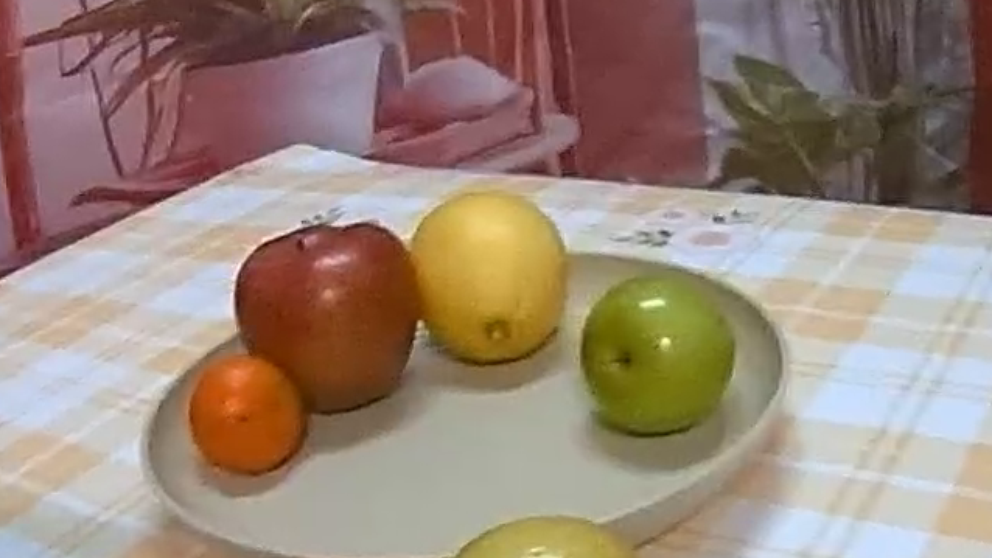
Query: Pushing the red apple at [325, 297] from its left side in the image, would it travel toward the edge or the middle of the photo? Answer in JSON.
Result: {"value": "the middle"}
Query: If you cut the picture in two and binned the half without the red apple, which half, left or right, did you bin? Answer in JSON.
Result: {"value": "right"}
